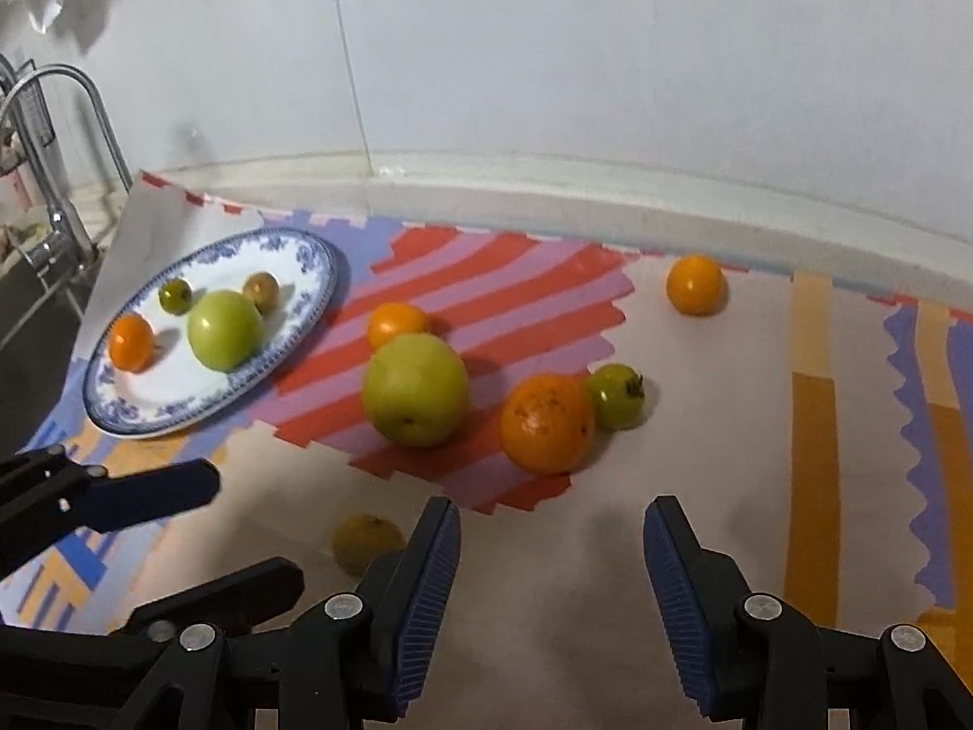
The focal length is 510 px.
the big green apple at pixel column 415, row 389 breadth	0.051m.
farther from viewpoint the big green apple at pixel column 415, row 389 vs the blue-rimmed white plate at pixel column 312, row 273	The blue-rimmed white plate.
nearer item, the small green fruit at pixel column 618, row 394 vs the small yellowish fruit at pixel column 366, row 541	The small yellowish fruit.
